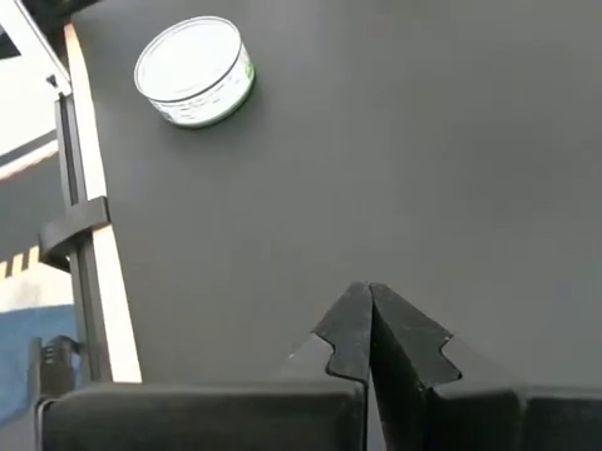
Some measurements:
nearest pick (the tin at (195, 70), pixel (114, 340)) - Pixel (114, 340).
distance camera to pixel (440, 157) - 24.9 centimetres.
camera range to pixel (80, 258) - 29.9 centimetres.
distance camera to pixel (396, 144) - 26.2 centimetres.
